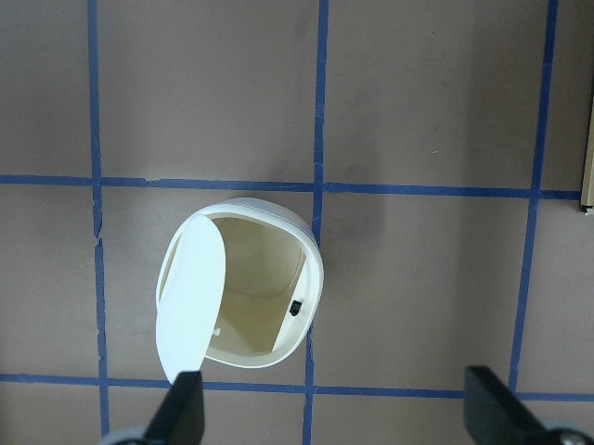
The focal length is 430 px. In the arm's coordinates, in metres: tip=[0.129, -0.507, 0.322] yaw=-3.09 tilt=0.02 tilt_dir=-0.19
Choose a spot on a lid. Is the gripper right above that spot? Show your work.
Lid: pixel (188, 306)
Going straight down, the gripper lands at: (320, 274)
Offset right in the image: about -0.092 m
Offset up in the image: about -0.009 m
Image right, in the arm's axes = (cos(yaw), sin(yaw)) = (cos(-3.09), sin(-3.09)) = (-0.999, -0.052)
Image up, in the arm's axes = (-sin(yaw), cos(yaw)) = (0.052, -0.999)
Move = offset right * image right + offset up * image up = -0.092 * (-0.999, -0.052) + (-0.009) * (0.052, -0.999) = (0.091, 0.014) m
Target = tip + move = (0.129, -0.507) + (0.091, 0.014) = (0.220, -0.493) m
Length of the move = sqrt(0.091^2 + 0.014^2) = 0.092 m
Lined up (within 0.02 m)? 0.092 >= 0.02, so no
